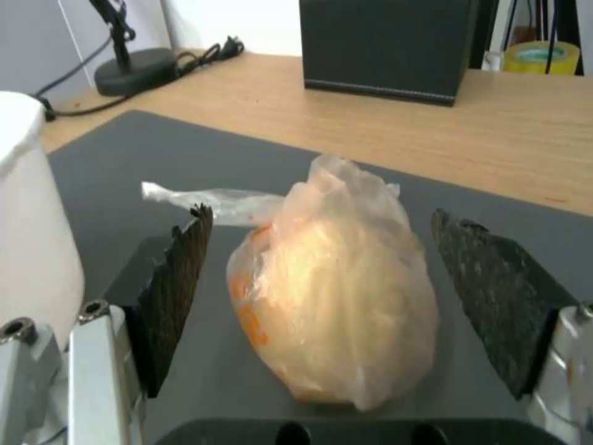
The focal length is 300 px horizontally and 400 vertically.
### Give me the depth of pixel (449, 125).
306 millimetres

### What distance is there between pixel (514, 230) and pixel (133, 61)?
611 millimetres

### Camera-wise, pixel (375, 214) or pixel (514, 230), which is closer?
pixel (375, 214)

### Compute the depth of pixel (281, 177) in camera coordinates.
271 millimetres

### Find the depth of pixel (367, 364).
114 millimetres

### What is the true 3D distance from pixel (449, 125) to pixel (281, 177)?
178 millimetres

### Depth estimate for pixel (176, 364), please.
165 millimetres

